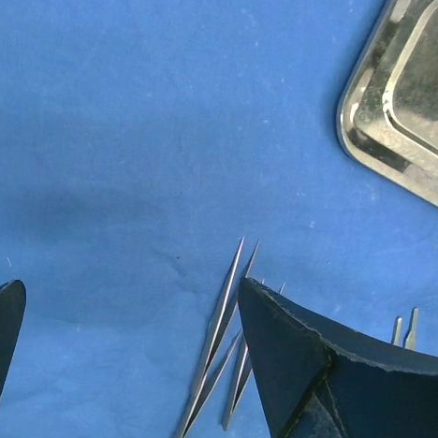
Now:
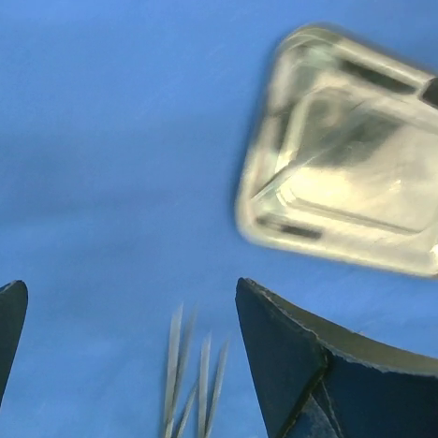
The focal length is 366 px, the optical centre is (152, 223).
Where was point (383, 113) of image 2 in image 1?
out of view
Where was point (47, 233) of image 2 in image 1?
[121, 127]
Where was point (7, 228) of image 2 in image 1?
[79, 113]
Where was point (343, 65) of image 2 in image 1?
out of view
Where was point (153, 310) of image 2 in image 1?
[217, 238]
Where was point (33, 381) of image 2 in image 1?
[76, 294]
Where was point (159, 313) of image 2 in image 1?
[223, 242]
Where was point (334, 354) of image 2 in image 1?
on the gripper
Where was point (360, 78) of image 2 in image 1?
out of view
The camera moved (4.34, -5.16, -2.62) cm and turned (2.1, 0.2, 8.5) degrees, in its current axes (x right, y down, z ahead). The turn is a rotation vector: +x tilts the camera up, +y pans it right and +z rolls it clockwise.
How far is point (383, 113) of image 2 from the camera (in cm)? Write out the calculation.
In image 1: out of view, so can't triangulate
Estimated depth: about 29.3 cm
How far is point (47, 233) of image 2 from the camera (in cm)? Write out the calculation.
In image 1: (121, 127)
Lens distortion: small
Without the rotation = (121, 127) rotated by (-2.1, -0.2, -8.5) degrees = (107, 147)
Shift in y = 147 - 233 = -86 px
Pixels from centre = 147 - 223 = -76 px
Depth = (focal length * move down - pixels from centre * move ahead) / shift = (366 * (-5.16) - (-76) * (-2.62)) / (-86) = (-1888.56 - 199.12) / (-86) = -2087.68 / (-86) = 24.3 cm
